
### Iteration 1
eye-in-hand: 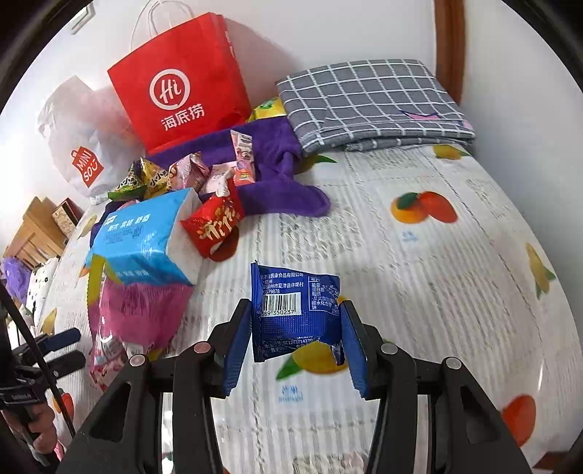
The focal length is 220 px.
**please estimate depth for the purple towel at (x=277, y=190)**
Approximately 22.0 centimeters.

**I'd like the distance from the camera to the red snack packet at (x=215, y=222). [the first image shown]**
Roughly 20.1 centimeters from the viewpoint.

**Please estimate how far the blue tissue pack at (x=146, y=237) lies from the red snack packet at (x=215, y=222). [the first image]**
Roughly 6.9 centimeters in a straight line.


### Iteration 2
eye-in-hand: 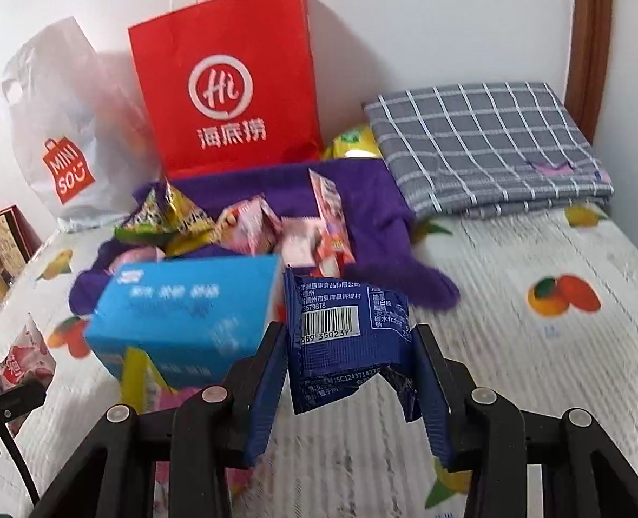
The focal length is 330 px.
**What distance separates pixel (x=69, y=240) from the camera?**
Somewhere near 43.6 centimeters.

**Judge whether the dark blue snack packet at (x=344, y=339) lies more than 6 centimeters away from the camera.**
Yes.

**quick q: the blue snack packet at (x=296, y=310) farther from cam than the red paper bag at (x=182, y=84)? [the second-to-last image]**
No.

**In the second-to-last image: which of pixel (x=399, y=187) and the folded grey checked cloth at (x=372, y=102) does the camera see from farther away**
The folded grey checked cloth at (x=372, y=102), by depth.

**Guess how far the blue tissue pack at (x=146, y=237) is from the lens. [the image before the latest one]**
The camera is 17.3 centimeters from the blue tissue pack at (x=146, y=237).

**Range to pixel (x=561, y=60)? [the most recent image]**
That's 39.0 centimeters.

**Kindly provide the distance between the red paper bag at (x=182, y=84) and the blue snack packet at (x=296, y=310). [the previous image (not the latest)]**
Around 40.5 centimeters, point to point.

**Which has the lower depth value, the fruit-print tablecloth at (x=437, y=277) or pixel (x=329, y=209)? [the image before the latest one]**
The fruit-print tablecloth at (x=437, y=277) is closer to the camera.

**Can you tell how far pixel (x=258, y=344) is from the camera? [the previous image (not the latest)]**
10.4 centimeters or so.

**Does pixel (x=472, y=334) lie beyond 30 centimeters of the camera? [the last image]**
No.

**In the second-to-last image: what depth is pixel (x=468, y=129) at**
Its depth is about 27.5 centimeters.

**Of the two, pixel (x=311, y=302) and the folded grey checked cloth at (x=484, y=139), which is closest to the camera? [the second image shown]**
Pretty sure it's pixel (x=311, y=302).

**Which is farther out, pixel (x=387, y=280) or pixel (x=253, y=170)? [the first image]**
Pixel (x=253, y=170) is more distant.

